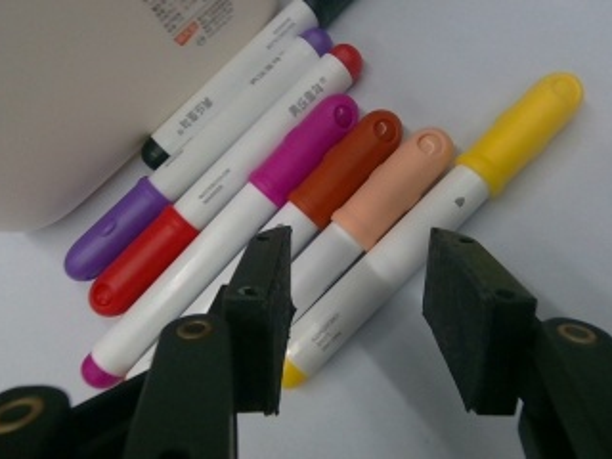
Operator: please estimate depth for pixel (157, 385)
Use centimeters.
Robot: It's roughly 5.7 centimeters from the lens.
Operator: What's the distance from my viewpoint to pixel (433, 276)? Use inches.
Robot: Somewhere near 3.8 inches.
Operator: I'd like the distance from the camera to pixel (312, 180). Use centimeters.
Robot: Roughly 13.9 centimeters from the viewpoint.
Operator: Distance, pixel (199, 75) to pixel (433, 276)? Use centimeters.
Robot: I'd say 11.7 centimeters.
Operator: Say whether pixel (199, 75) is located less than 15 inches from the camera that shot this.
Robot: Yes
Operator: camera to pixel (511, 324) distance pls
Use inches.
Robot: 2.7 inches, roughly.
